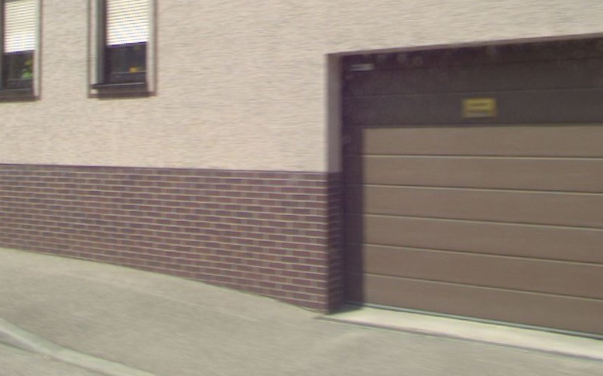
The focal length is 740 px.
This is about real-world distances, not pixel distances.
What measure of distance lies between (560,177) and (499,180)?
0.46m

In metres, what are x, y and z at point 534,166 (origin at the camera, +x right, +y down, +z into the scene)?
(1.78, -0.17, 5.74)

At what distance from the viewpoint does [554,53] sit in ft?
18.3

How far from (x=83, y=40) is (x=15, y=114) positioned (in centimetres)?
138

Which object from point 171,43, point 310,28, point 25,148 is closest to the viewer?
point 310,28

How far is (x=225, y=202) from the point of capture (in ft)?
22.7

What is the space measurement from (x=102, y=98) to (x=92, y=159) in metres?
0.64

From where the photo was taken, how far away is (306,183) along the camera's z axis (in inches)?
254

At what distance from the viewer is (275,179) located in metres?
6.59

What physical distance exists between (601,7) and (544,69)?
69 cm

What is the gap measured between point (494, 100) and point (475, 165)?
1.71 ft

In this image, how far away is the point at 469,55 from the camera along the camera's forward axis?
5834mm

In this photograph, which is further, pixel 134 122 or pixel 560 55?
pixel 134 122

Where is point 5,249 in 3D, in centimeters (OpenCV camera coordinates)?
(-346, 68, 856)

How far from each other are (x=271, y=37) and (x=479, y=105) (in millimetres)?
1930

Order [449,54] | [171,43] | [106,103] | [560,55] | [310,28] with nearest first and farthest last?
[560,55] < [449,54] < [310,28] < [171,43] < [106,103]

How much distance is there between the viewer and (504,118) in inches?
230

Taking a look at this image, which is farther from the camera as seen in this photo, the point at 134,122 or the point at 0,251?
the point at 0,251

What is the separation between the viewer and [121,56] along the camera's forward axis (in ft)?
26.5

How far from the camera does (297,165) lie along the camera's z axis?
6.47m

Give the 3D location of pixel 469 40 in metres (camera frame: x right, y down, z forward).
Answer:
(1.27, -1.09, 5.59)

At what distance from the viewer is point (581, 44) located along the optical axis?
5.43 m

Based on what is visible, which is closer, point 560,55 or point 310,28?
point 560,55
